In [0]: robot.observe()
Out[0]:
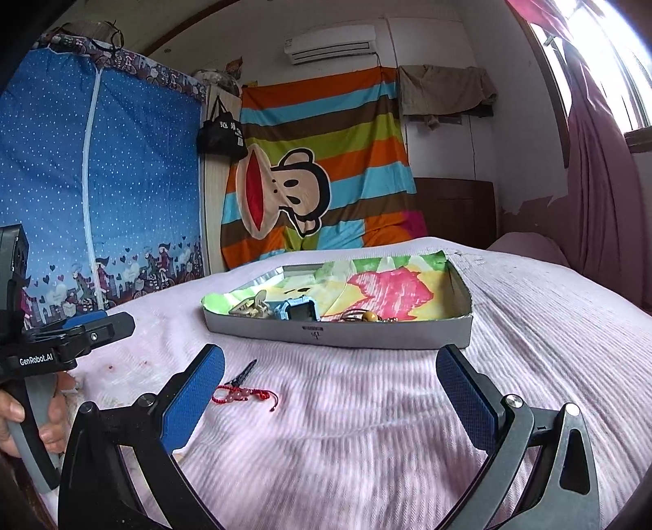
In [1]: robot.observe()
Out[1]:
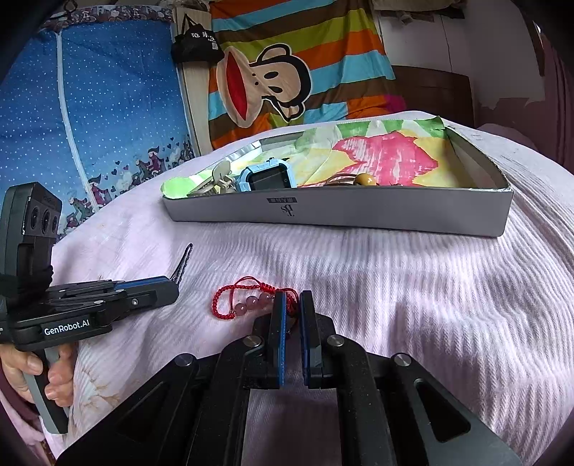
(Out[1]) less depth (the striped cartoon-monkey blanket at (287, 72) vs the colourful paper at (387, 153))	colourful paper
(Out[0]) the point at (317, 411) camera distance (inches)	7.4
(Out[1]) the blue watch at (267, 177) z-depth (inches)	7.2
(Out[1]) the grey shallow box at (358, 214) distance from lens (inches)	5.5
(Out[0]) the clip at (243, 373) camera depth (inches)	9.9
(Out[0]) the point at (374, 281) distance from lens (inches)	17.2
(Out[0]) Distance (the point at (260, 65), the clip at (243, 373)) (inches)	106.0
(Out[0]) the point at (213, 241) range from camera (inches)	59.1
